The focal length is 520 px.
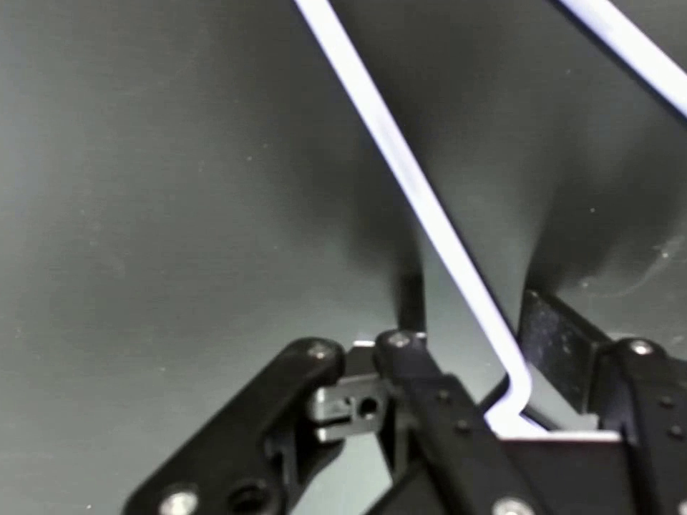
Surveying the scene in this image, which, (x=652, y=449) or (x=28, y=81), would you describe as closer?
(x=652, y=449)

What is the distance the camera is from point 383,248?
16.3cm

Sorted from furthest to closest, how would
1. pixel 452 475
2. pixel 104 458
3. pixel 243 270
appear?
1. pixel 104 458
2. pixel 243 270
3. pixel 452 475

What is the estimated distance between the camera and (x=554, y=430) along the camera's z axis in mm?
175

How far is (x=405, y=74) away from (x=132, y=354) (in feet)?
0.43

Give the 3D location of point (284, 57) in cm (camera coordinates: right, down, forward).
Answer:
(-1.6, -5.6, 14.9)

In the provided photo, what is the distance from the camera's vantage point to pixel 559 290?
0.16m

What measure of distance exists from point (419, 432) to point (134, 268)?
0.406 feet

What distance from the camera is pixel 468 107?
0.480ft

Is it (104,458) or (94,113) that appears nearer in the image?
(94,113)

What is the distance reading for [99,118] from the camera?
16.3 centimetres

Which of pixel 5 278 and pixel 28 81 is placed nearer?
pixel 28 81

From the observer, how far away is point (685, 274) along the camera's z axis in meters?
0.15

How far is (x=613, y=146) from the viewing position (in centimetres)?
14.4

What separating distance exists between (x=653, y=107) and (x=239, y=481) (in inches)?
5.46

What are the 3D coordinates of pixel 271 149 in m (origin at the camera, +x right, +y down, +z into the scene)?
(-0.021, -0.032, 0.158)

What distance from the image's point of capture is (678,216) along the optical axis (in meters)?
0.15

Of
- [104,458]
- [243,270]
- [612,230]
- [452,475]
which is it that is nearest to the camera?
[452,475]

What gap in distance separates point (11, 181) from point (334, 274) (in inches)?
4.14

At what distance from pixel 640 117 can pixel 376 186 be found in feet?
0.25

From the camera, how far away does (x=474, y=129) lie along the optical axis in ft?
0.48

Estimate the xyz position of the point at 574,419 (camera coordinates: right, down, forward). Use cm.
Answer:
(7.8, 5.5, 17.2)

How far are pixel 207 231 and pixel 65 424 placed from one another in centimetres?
9.8
